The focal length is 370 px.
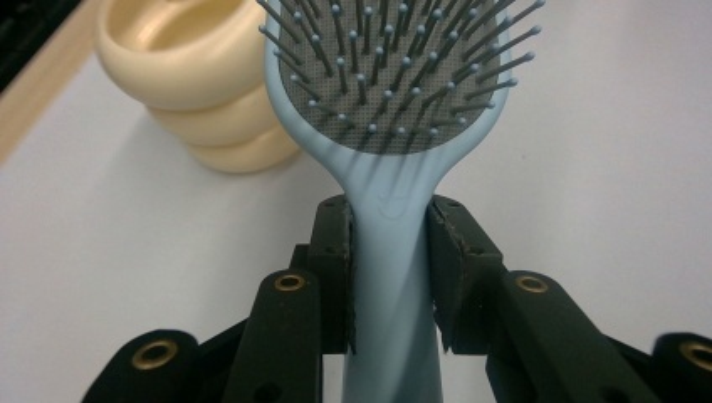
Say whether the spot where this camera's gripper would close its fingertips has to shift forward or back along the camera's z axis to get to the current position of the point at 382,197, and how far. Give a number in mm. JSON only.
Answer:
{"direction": "back", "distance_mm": 25}

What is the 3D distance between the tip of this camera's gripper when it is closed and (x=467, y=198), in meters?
0.120

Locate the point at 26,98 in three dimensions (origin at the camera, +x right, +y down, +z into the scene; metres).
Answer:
(-0.316, -0.099, 0.347)

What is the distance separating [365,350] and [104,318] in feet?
0.687

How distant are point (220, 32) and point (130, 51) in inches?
1.68

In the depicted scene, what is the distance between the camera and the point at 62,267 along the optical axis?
0.240 metres

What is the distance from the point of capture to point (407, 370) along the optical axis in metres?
0.083

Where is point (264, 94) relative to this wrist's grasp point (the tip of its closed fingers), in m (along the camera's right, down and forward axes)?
(-0.058, -0.064, 0.079)

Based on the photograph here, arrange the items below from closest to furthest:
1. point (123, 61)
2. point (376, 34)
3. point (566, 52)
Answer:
point (376, 34) < point (123, 61) < point (566, 52)

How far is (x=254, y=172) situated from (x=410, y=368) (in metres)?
0.192

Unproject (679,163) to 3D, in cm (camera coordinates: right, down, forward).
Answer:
(18.7, -2.2, 20.9)

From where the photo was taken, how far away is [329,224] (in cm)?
8.7

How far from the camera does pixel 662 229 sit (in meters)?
0.196

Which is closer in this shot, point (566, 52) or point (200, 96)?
point (200, 96)

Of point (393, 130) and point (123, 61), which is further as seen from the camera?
point (123, 61)

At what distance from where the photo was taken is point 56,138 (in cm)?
28.8

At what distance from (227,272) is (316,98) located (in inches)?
6.59

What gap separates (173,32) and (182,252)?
0.445ft

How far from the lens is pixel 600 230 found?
200mm

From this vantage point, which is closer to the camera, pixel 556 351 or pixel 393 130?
pixel 556 351

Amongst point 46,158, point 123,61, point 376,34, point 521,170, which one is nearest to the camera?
point 376,34

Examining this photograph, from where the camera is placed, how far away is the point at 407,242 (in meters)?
0.089

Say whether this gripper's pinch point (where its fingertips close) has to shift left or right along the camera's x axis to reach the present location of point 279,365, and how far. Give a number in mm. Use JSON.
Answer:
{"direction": "left", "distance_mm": 20}

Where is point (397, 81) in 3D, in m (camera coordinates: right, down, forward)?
(0.009, -0.027, 0.083)

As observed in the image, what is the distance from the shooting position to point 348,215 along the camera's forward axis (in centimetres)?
9.2

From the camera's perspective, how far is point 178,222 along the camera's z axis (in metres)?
0.240
